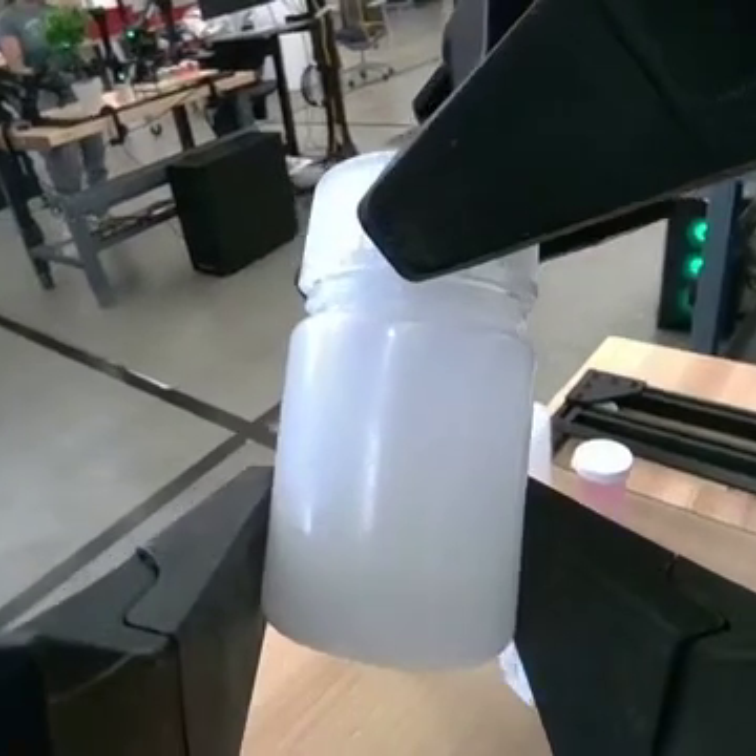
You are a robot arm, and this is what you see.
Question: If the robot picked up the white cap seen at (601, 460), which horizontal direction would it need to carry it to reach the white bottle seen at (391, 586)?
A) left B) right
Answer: A

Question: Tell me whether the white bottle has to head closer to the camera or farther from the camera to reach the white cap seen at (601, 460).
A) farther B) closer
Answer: A

